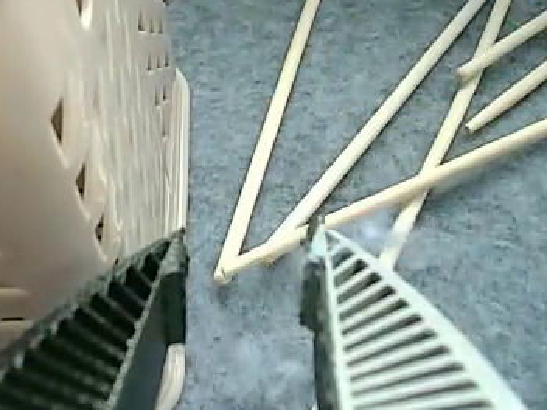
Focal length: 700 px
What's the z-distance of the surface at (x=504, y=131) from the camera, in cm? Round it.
28 centimeters
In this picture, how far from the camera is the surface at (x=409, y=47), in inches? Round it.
12 inches
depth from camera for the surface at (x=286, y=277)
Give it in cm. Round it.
24 centimeters
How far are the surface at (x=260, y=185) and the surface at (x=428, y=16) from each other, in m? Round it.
0.11 meters
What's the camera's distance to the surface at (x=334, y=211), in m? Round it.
0.25 meters
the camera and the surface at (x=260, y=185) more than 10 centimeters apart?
Yep
